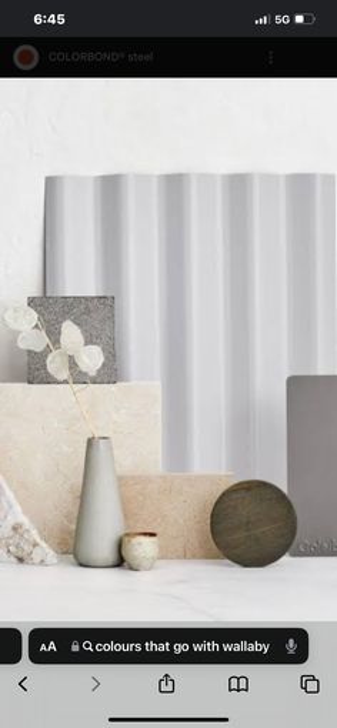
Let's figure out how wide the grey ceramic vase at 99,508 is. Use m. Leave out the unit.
0.05
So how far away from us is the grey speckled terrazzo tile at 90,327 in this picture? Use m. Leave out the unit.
1.93
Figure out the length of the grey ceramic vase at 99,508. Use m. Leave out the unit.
0.15
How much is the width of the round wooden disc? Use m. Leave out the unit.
0.10
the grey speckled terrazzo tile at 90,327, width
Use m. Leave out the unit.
0.11
